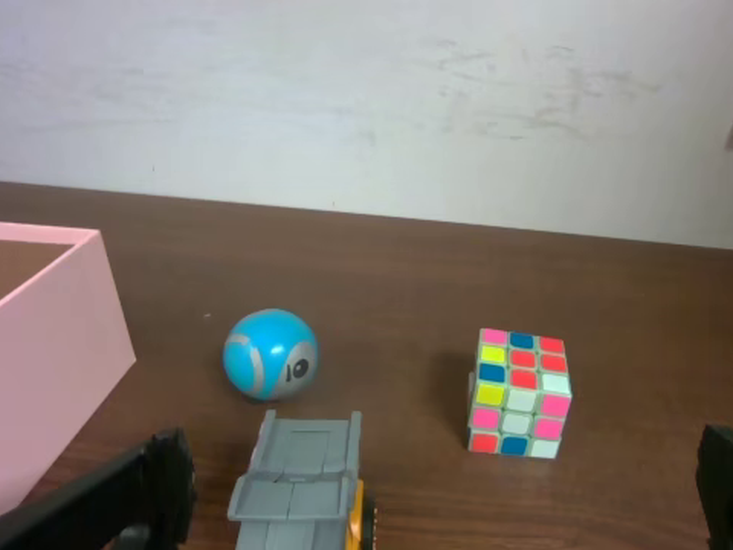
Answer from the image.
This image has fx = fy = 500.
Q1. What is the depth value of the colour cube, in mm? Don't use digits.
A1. Two hundred ninety-four millimetres.

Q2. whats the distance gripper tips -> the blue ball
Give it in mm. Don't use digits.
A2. Two hundred thirty-four millimetres.

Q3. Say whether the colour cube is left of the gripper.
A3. No.

